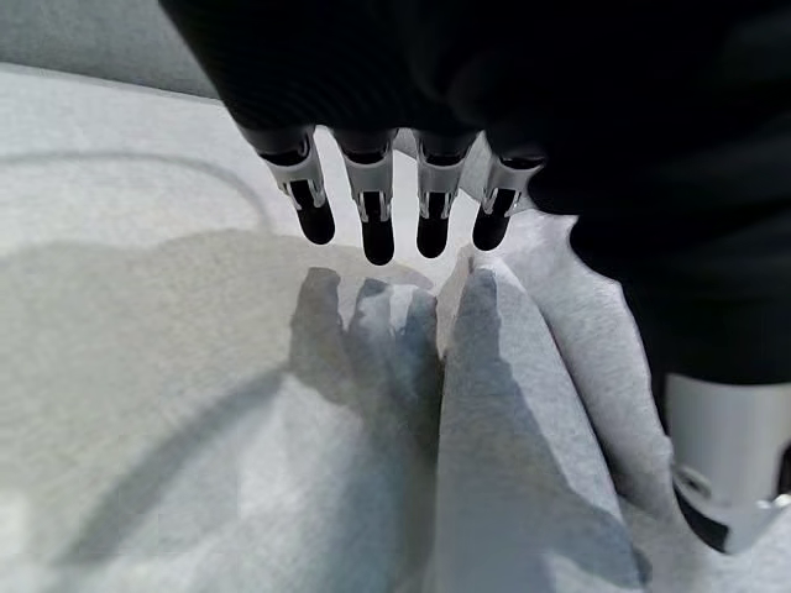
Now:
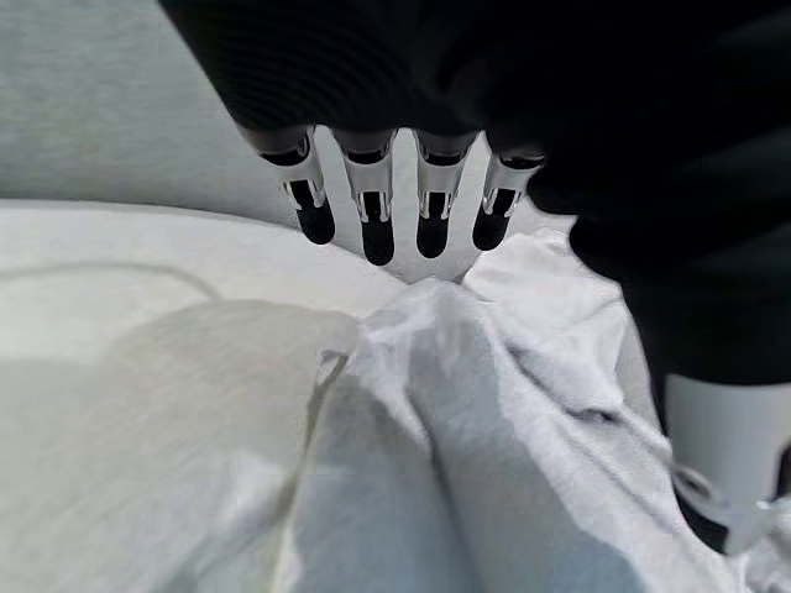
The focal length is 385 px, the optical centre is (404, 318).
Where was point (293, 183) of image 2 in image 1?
on the gripper
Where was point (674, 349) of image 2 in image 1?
on the gripper
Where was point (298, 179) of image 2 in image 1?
on the gripper
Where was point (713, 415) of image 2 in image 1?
on the gripper
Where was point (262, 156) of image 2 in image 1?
on the gripper
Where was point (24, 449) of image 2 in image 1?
[252, 280]
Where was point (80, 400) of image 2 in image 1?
[280, 256]
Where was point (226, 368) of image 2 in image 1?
hidden
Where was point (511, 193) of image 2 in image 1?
on the gripper
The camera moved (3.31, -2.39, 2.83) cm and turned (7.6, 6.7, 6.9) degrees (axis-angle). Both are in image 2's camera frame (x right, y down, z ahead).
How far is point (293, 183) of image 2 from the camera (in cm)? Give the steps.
In image 1: it moves with the camera, so can't triangulate
Estimated depth ≈ 12.9 cm
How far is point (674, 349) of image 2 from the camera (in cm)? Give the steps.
In image 1: it moves with the camera, so can't triangulate
Estimated depth ≈ 6.1 cm
